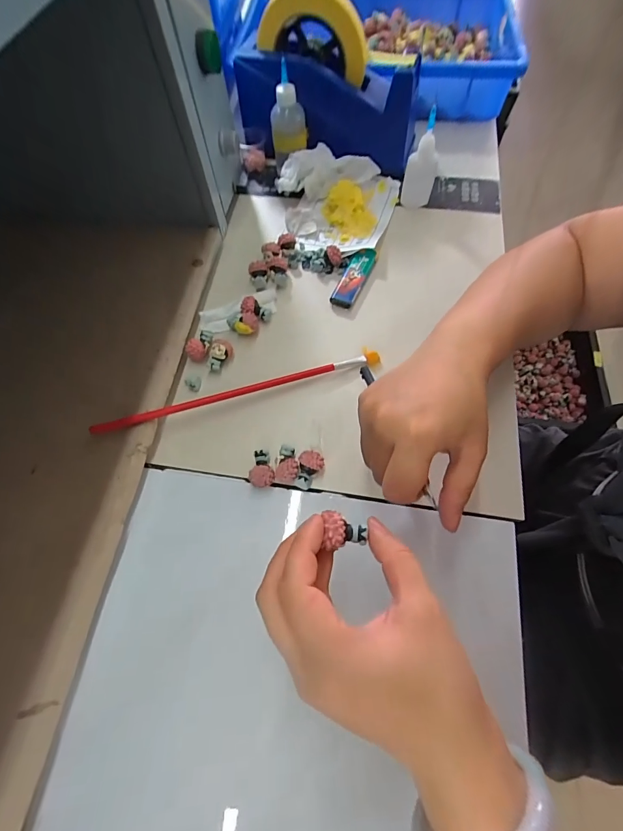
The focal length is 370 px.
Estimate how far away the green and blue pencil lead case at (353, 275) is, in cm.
37.5
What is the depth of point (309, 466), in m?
0.284
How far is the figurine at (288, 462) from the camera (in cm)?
29.3
